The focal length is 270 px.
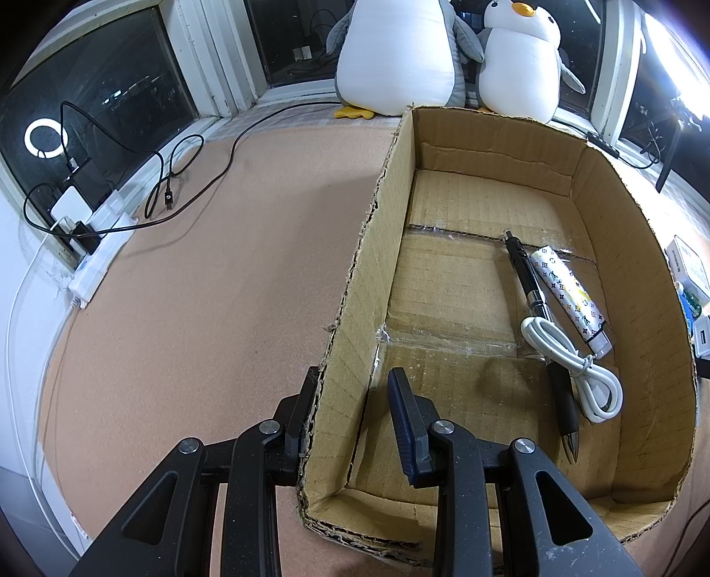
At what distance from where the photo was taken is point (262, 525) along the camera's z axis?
43 millimetres

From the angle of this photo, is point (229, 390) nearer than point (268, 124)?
Yes

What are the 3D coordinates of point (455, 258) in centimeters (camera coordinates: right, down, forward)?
(6.3, -2.8, 16.5)

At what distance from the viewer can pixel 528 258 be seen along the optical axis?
154mm

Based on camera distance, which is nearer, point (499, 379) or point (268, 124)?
point (499, 379)

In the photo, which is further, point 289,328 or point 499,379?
point 289,328

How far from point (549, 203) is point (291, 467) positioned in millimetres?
255

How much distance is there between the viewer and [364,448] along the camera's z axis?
0.12 m

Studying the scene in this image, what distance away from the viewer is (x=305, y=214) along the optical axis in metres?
0.21

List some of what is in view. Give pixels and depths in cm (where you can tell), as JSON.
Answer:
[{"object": "patterned white tube", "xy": [570, 295], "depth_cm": 12.9}, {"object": "coiled white cable", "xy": [577, 369]}, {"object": "black pen", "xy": [526, 276], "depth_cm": 14.0}, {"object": "cardboard box", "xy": [355, 284], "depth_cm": 9.7}]

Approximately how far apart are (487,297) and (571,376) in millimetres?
69

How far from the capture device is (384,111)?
29.1cm

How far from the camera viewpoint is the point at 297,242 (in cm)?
19.4

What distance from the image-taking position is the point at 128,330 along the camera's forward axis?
0.577 ft

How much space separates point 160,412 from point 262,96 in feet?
1.88

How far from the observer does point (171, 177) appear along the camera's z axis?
306 millimetres

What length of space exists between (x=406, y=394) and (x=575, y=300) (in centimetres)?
12.2

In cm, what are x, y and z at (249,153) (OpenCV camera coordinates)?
(-13.6, -19.0, 29.1)
